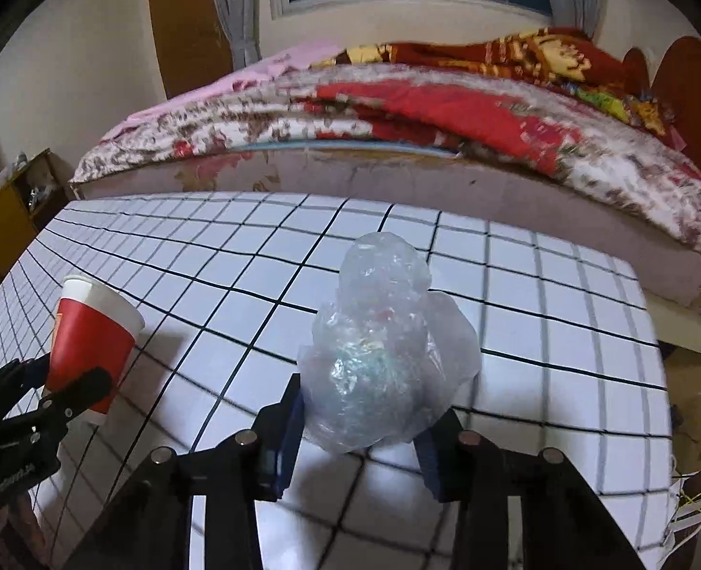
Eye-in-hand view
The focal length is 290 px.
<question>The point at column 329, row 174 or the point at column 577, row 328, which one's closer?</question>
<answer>The point at column 577, row 328.</answer>
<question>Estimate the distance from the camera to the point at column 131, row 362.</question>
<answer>17.4 cm.</answer>
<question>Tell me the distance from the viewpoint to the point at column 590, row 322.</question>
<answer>15.9 cm.</answer>
